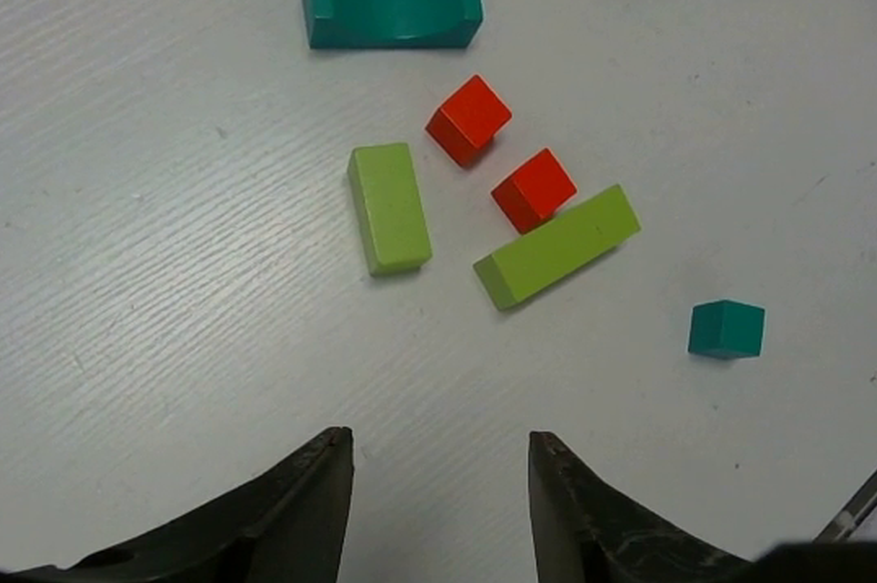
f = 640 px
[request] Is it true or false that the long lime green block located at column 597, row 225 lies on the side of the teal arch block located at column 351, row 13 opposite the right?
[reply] false
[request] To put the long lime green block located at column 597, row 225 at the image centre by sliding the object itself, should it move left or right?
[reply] left
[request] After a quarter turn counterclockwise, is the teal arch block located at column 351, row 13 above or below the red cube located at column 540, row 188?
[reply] below
